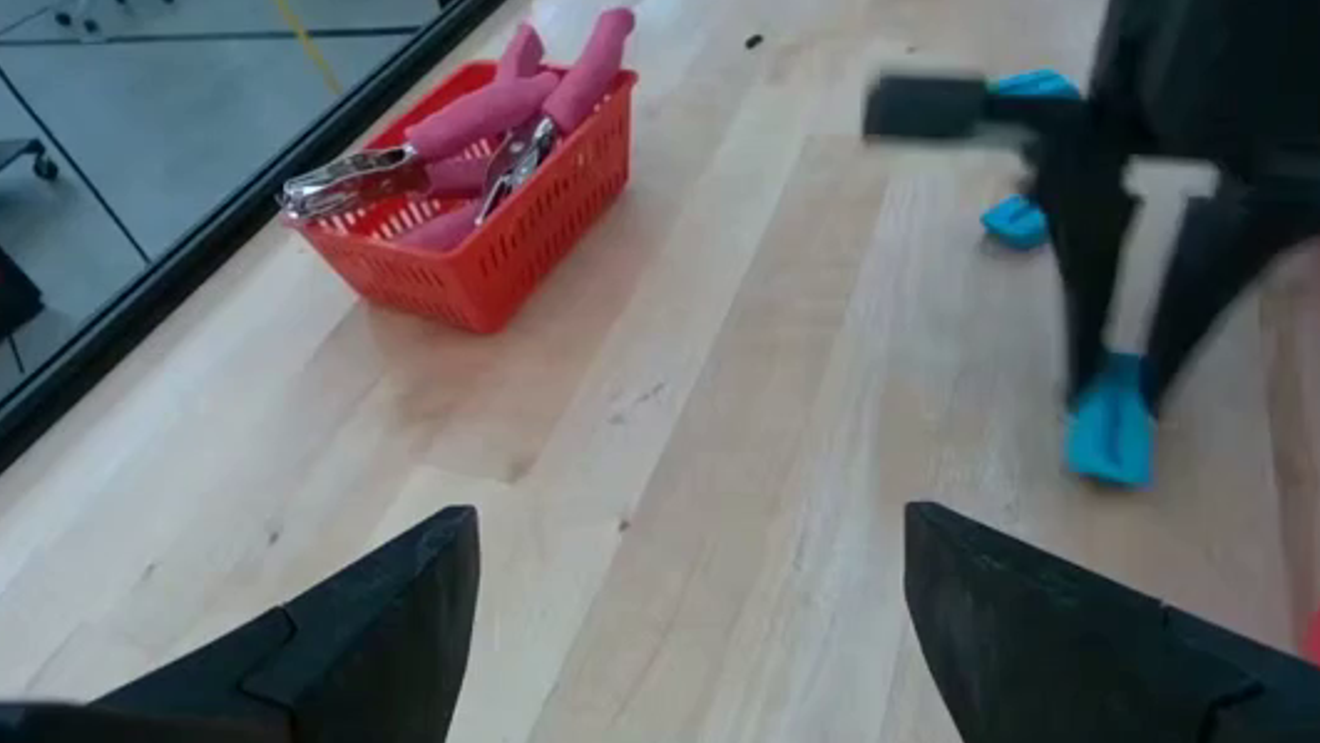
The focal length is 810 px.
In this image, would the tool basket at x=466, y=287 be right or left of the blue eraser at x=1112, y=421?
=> left
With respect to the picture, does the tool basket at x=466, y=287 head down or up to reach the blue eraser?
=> down
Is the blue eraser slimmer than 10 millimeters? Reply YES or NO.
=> NO.
